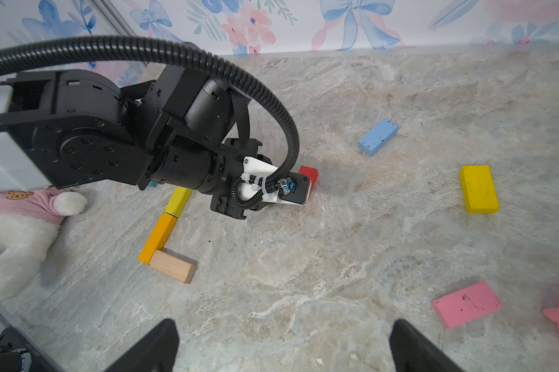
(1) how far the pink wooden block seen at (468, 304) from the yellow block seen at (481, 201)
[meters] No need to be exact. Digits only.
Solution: 0.13
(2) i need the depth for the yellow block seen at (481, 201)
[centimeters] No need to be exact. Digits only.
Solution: 30
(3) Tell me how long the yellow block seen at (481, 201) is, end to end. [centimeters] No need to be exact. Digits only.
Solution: 6
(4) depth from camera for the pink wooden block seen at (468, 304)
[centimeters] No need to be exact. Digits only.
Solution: 26
